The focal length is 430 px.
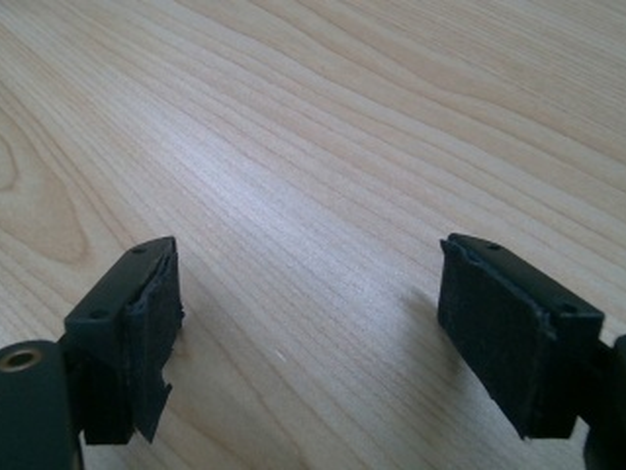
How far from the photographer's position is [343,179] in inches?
5.14

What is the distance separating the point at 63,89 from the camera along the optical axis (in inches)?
5.57

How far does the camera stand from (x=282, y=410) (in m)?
0.096

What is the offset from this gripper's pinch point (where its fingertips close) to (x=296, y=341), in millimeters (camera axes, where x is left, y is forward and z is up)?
(3, -8, -20)

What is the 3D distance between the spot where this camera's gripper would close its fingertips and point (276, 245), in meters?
0.011

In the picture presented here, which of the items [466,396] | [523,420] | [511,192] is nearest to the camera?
[523,420]

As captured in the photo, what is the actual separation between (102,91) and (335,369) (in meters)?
0.121

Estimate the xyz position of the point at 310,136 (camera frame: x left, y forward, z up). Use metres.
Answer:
(0.001, 0.139, 0.032)

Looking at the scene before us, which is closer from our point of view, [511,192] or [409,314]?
[409,314]

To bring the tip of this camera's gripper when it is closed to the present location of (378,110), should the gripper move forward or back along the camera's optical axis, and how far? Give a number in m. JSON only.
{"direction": "forward", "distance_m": 0.034}

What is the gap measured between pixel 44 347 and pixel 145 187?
7.2 centimetres

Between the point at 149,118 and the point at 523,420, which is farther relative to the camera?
the point at 149,118

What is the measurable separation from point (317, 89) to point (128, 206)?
7.6 cm

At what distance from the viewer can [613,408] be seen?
62mm

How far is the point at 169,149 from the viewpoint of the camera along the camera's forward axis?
0.131 metres

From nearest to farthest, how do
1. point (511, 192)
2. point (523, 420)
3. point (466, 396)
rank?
point (523, 420) < point (466, 396) < point (511, 192)

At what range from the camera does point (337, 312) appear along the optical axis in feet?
0.359

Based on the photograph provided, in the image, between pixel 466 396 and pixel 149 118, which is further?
pixel 149 118

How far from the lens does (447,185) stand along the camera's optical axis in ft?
0.434

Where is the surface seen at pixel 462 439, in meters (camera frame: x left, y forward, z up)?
(-0.033, 0.097, -0.045)

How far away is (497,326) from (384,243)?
1.91 inches

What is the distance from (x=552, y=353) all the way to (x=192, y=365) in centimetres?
7.3

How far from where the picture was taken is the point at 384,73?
15.6 centimetres

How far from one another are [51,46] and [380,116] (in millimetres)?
126

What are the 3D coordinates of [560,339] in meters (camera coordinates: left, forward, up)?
(-0.035, 0.064, -0.015)

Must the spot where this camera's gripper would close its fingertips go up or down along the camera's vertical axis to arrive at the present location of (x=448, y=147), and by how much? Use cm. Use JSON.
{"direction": "up", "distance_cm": 3.4}

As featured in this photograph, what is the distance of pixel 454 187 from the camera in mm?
132
